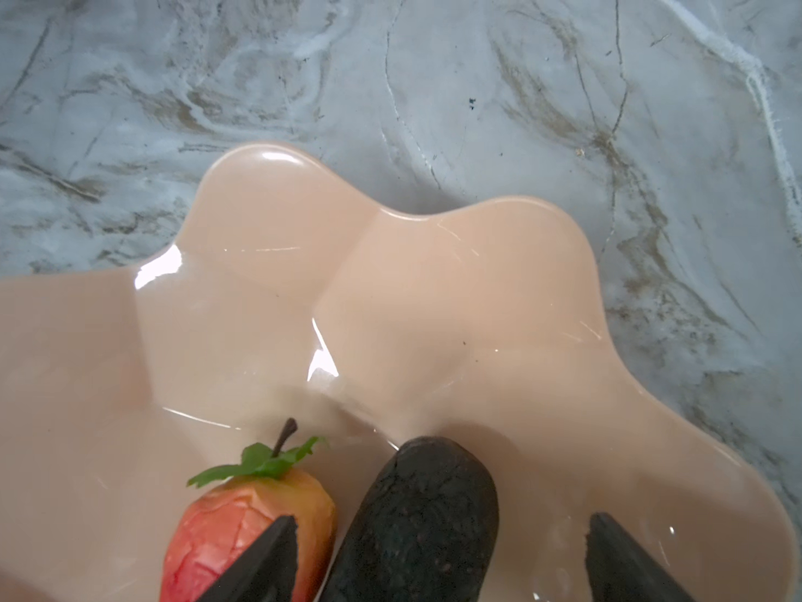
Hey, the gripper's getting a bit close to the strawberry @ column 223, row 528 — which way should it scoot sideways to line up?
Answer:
left
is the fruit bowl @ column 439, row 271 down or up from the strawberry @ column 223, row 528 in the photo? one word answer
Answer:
up
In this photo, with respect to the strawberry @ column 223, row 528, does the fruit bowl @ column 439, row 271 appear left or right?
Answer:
right
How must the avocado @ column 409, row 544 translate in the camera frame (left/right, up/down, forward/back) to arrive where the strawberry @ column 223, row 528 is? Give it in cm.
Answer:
left: 5.3 centimeters; up: 0.4 centimeters; forward: 0.0 centimeters
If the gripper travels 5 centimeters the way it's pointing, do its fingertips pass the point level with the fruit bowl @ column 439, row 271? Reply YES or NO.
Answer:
NO
